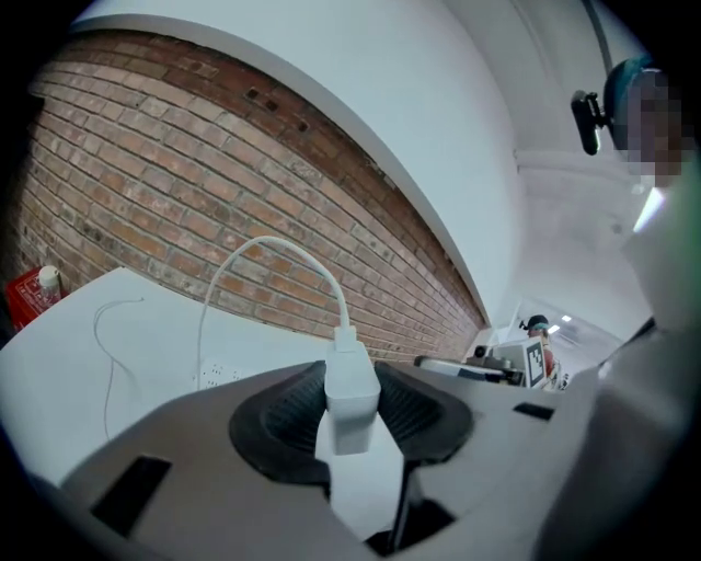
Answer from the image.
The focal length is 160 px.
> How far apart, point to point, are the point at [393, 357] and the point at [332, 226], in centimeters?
92.1 cm.
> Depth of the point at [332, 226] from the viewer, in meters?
0.553 m.
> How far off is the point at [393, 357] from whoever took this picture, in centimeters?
102.9 cm.
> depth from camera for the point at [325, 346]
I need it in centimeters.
63.7 cm.
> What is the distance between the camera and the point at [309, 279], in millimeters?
574 mm.
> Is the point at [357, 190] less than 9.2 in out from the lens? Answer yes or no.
No.
